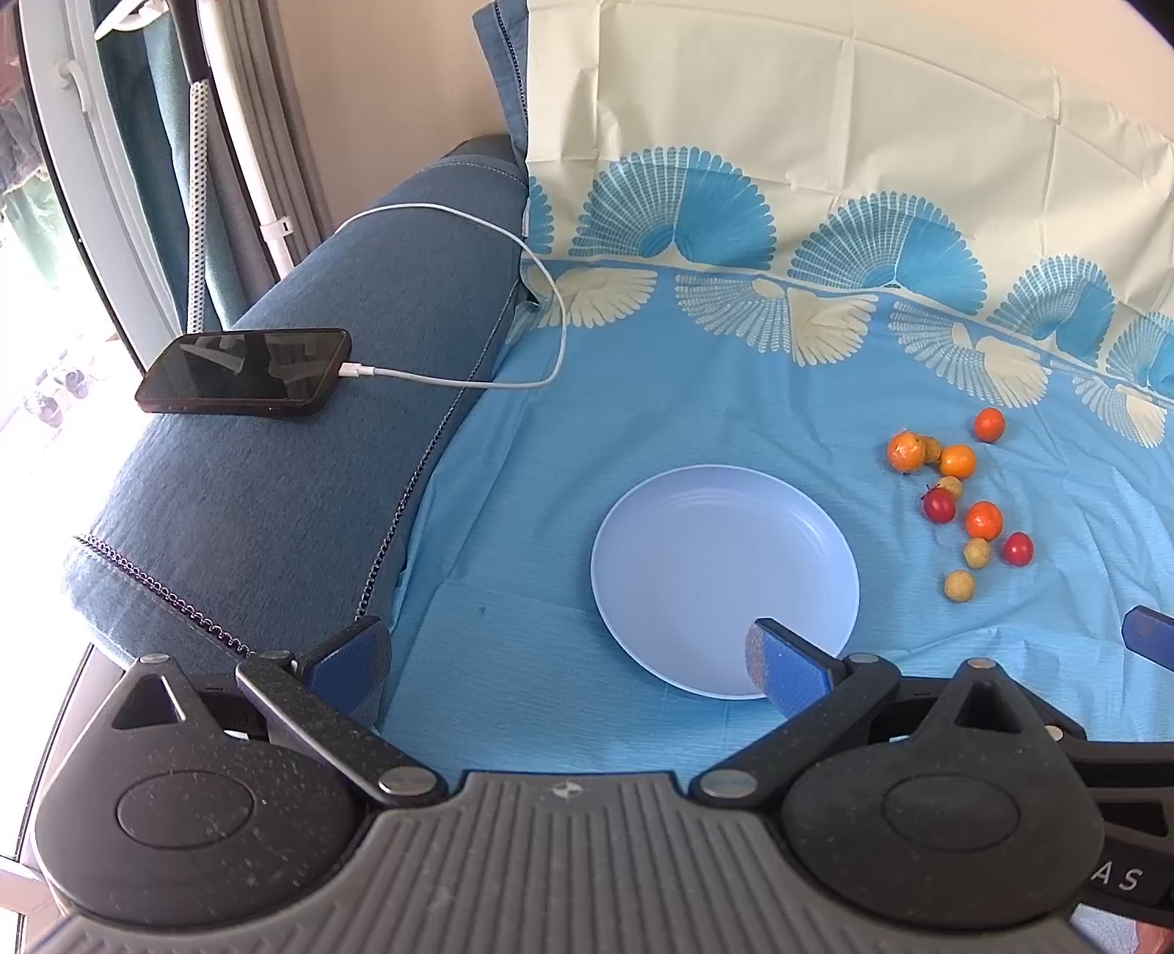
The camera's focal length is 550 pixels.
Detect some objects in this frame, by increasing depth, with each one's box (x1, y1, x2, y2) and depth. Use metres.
- black smartphone: [135, 329, 351, 417], 0.300 m
- red cherry tomato: [1002, 531, 1034, 567], 0.352 m
- orange cherry tomato: [965, 501, 1003, 542], 0.369 m
- light blue plate: [591, 465, 859, 699], 0.387 m
- red cherry tomato: [922, 487, 956, 524], 0.392 m
- orange cherry tomato: [938, 445, 977, 480], 0.413 m
- orange cherry tomato: [886, 431, 925, 473], 0.421 m
- orange cherry tomato: [973, 407, 1006, 443], 0.436 m
- grey curtain: [219, 0, 329, 263], 0.846 m

